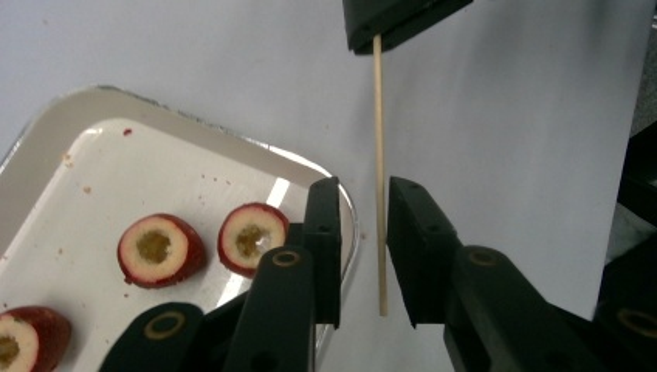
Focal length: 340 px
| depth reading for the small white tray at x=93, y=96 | 15.1 centimeters |
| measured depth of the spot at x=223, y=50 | 17.6 centimeters |
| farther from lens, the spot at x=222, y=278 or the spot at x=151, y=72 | The spot at x=151, y=72 |
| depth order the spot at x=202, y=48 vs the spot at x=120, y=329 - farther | The spot at x=202, y=48 |
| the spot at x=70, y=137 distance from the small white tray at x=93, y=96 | 2.4 centimeters |
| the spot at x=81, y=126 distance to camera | 15.8 centimeters |
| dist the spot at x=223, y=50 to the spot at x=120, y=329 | 14.0 centimeters |
